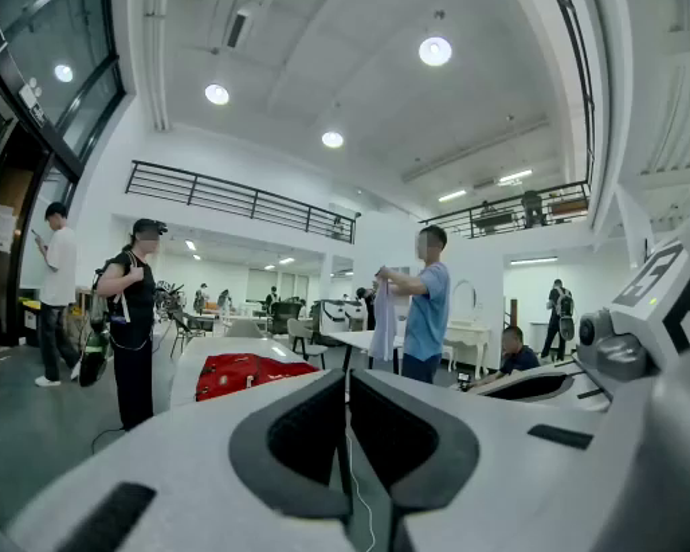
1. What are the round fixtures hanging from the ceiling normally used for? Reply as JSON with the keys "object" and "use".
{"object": "ceiling lamp", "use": "lighting the room"}
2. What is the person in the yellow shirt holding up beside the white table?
The person holding up the pale cloth is wearing a blue shirt, not a yellow one.
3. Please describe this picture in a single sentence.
A robot gripper's dark jaws point into a bright, high-ceilinged room where several people stand or sit around, one of them holding up a pale piece of cloth near white tables.
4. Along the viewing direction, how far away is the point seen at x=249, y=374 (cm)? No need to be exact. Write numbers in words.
fifty-six centimetres
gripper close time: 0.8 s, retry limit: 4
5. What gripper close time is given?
0.8 s
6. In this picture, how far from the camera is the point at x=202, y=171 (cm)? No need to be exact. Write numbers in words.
three hundred eighty-six centimetres
